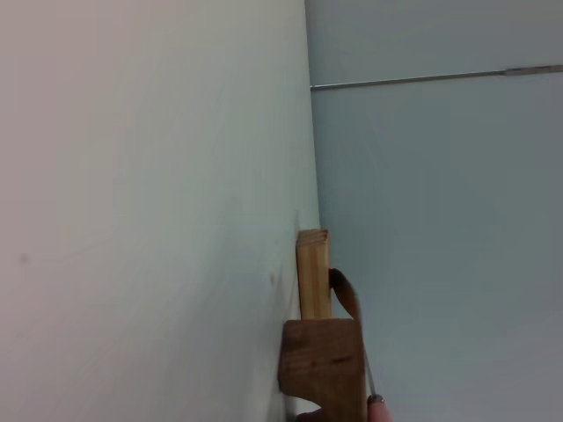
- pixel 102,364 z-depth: 6.3 centimetres
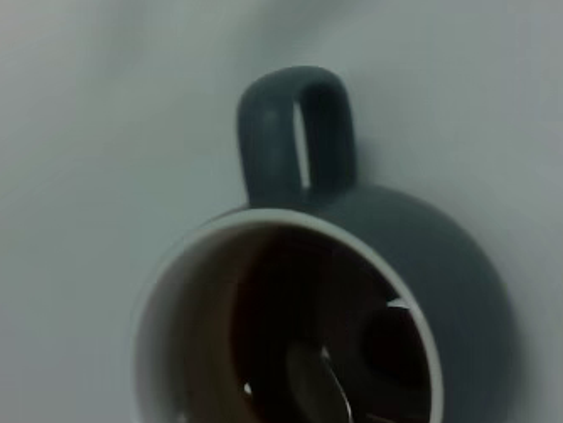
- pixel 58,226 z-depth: 35.8 centimetres
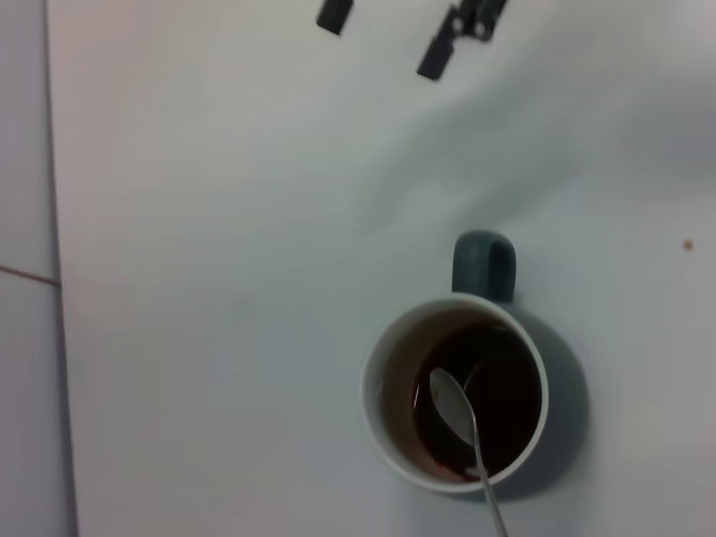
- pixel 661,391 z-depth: 33.2 centimetres
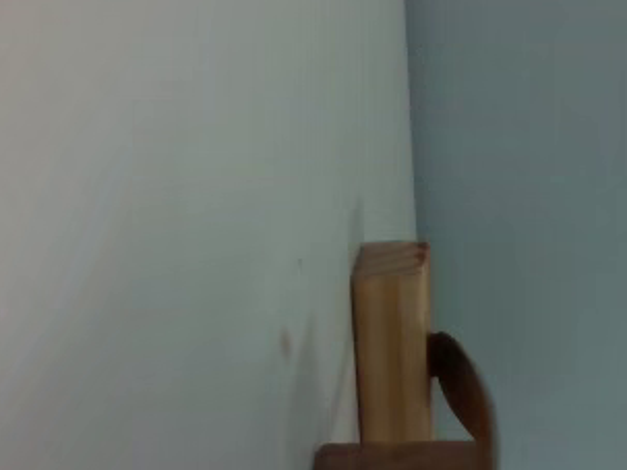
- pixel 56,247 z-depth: 9.6 centimetres
